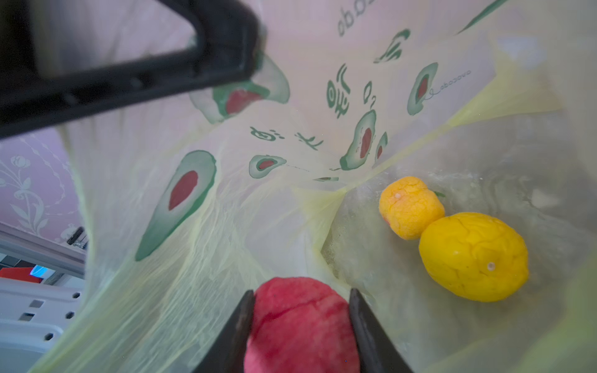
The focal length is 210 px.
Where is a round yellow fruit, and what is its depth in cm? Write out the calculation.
Pixel: (473, 251)
Endpoints: (461, 296), (488, 215)
Apparent size = √((488 - 461)² + (296 - 215)²) = 85 px
True size ≈ 6.6 cm
Depth = focal length × true size / apparent size = 210 × 6.6 / 85 = 16.3 cm
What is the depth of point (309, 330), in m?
0.08
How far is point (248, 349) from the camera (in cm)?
8.0
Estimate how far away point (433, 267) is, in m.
0.18
